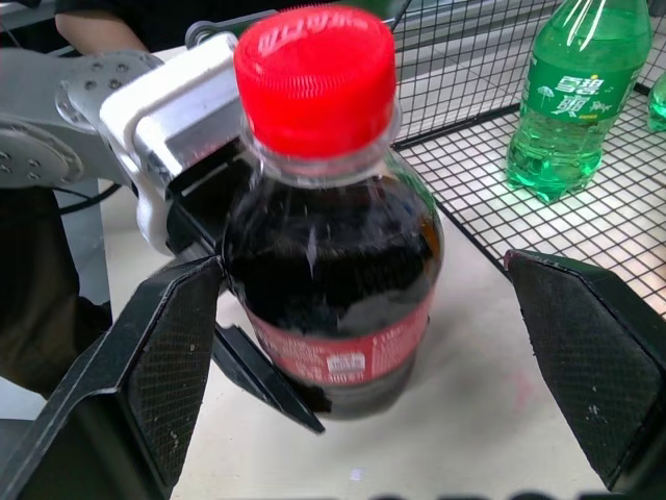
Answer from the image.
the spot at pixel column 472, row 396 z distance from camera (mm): 203
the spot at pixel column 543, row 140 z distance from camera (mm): 265
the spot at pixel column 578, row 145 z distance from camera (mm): 260
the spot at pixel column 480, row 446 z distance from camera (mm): 188
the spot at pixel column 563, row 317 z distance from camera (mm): 78
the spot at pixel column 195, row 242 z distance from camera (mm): 137
